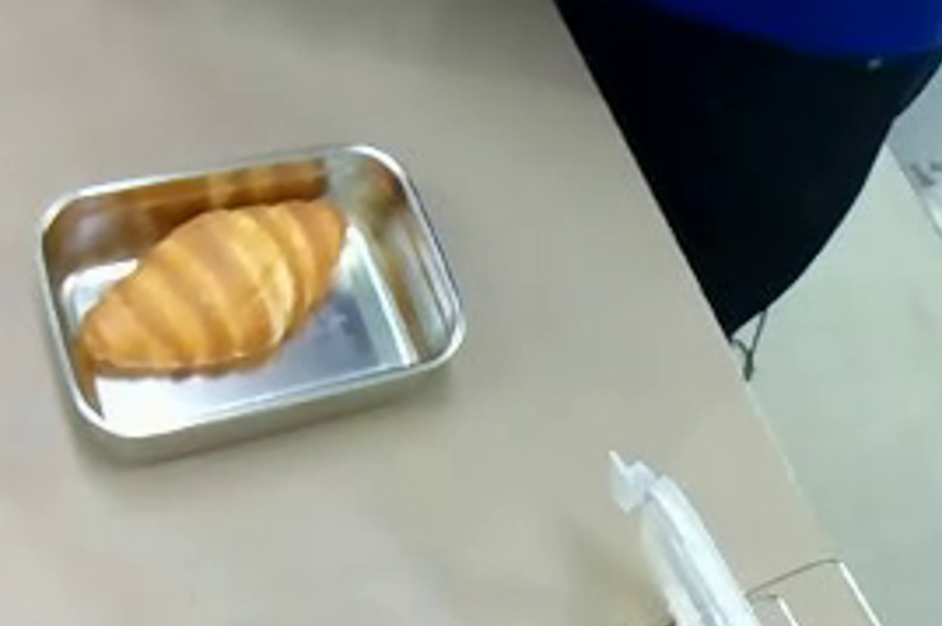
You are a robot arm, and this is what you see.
The span of the container at 390,326 from edge to edge is 12.7 cm.
The breadth of the croissant is about 7.3 cm.
The estimate for the length of the container at 390,326 is 19.4 cm.
The z-distance from the camera to the container at 390,326 is 63.7 cm.
